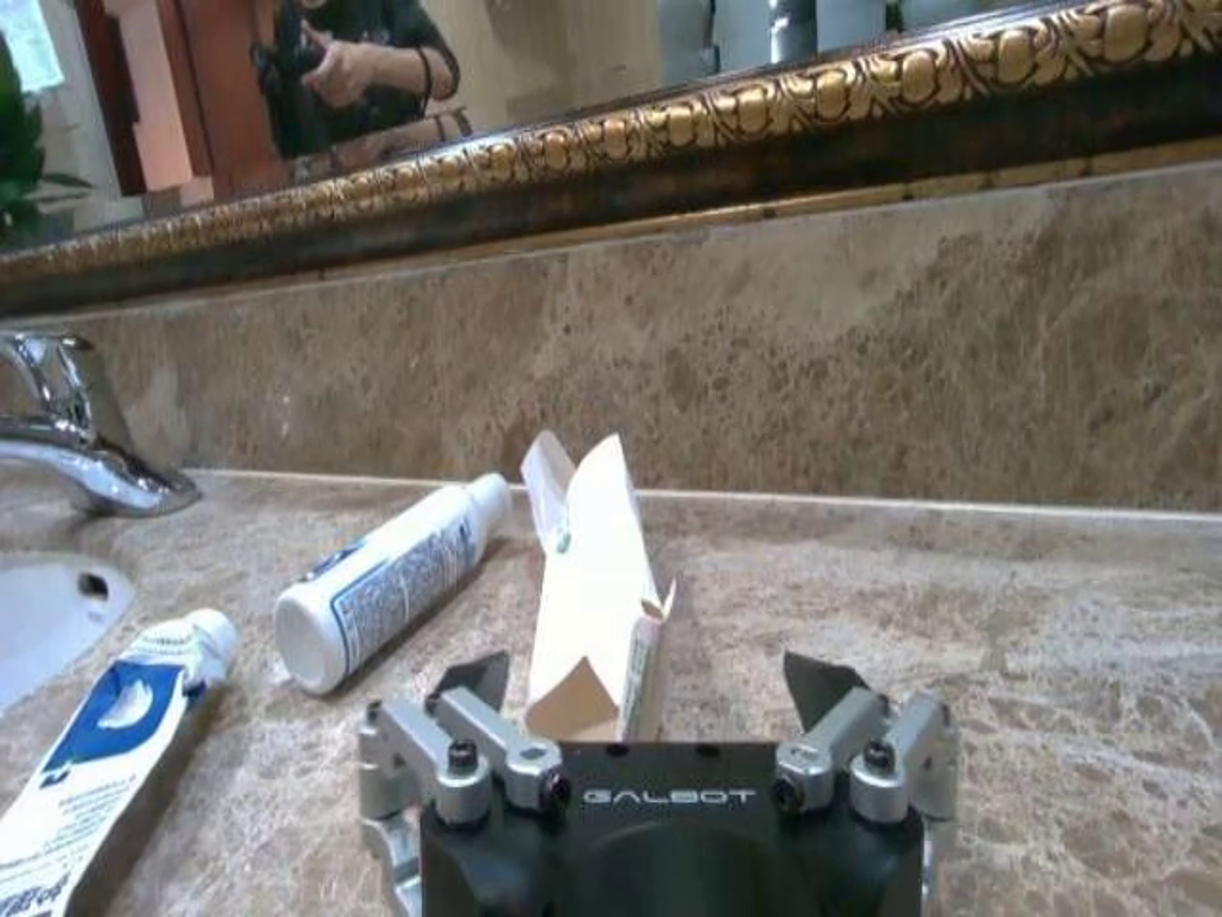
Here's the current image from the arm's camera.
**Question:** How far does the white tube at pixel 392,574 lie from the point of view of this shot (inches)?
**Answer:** 11.4in from the camera.

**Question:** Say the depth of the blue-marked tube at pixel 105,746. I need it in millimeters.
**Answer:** About 223mm from the camera.

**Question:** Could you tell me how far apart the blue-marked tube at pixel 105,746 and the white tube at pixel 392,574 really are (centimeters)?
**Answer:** That's roughly 11.1cm.

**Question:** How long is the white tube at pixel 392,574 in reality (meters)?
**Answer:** About 0.138m.

